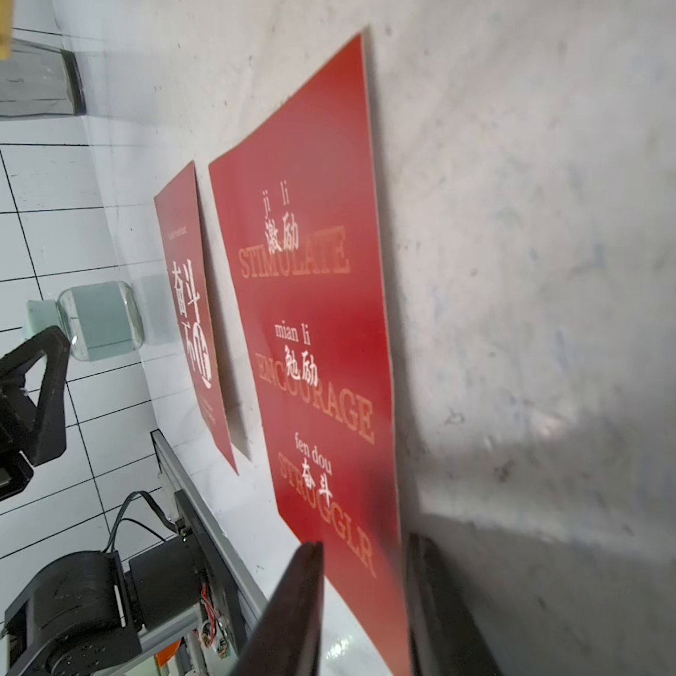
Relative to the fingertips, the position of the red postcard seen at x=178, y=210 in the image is higher.
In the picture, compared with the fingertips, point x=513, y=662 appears lower.
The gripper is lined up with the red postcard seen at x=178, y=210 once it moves 0.098m left and 0.050m up.
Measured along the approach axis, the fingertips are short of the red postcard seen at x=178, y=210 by 0.148m.
